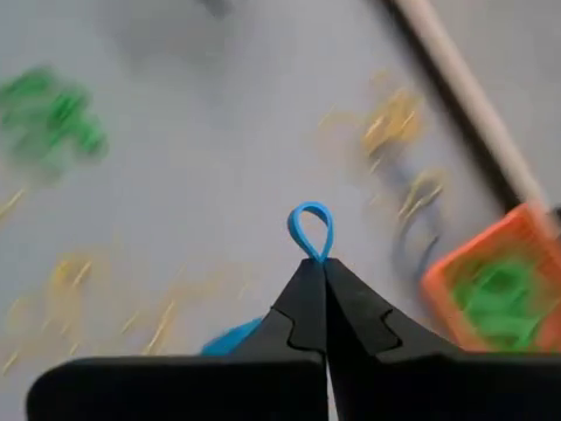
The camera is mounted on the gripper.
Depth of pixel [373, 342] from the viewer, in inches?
2.5 inches
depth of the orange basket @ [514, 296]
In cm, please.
32.7 centimeters
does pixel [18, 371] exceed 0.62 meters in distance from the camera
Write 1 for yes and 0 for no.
0
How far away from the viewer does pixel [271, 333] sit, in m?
0.064 meters
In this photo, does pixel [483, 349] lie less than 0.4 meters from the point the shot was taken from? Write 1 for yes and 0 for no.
1
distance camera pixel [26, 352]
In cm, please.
32.9 centimeters
